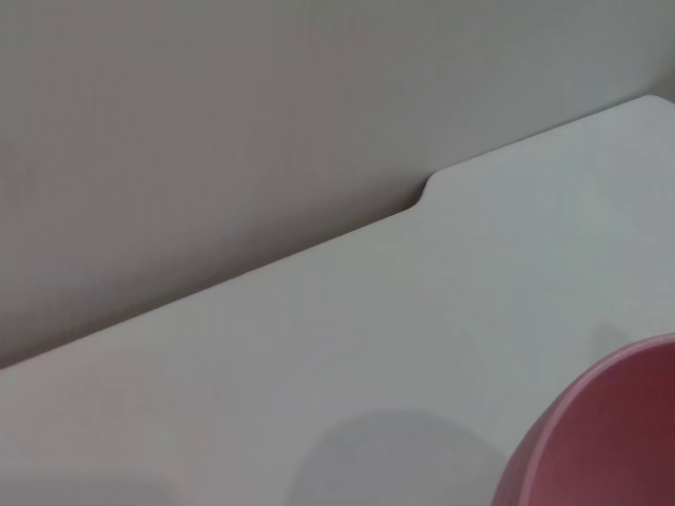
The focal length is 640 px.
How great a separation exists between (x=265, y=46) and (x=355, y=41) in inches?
2.43

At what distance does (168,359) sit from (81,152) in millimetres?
120

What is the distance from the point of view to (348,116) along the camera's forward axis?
39.9 cm

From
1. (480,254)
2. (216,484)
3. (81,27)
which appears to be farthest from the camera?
(480,254)

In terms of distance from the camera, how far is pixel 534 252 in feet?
1.58

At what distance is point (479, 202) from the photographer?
0.51m

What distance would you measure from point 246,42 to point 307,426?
7.75 inches

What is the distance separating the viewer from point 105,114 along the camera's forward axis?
11.33 inches

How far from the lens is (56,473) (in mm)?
296

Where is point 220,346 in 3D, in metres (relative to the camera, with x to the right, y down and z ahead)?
(-0.062, 0.051, 0.363)

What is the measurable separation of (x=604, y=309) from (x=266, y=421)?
261 mm

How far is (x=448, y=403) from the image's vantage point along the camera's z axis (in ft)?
1.21

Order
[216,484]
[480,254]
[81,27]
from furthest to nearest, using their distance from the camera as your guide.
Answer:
[480,254]
[216,484]
[81,27]

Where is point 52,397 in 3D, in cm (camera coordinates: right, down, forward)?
(-13.8, 7.1, 32.1)

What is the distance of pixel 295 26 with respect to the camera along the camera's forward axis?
12.61 inches

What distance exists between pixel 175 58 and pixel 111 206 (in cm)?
8.5

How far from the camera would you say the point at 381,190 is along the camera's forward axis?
489 mm

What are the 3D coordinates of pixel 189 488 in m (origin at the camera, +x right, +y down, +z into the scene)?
(-0.066, 0.110, 0.305)

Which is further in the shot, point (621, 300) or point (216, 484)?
point (621, 300)

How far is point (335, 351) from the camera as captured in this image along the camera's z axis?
1.239 ft

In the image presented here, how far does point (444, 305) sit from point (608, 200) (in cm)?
22.0

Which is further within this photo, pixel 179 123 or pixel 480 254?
pixel 480 254
